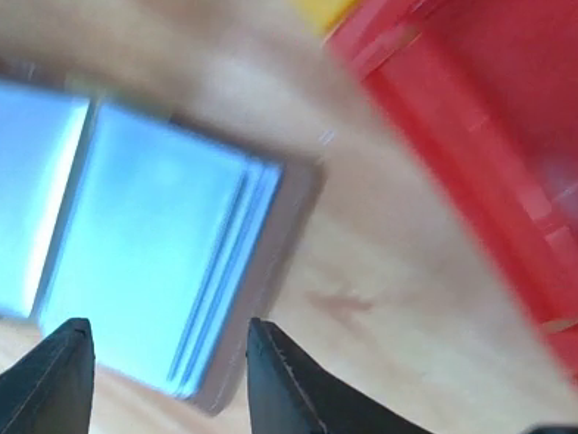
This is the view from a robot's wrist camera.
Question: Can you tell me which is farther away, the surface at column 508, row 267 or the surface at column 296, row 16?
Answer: Out of the surface at column 508, row 267 and the surface at column 296, row 16, the one further from the camera is the surface at column 296, row 16.

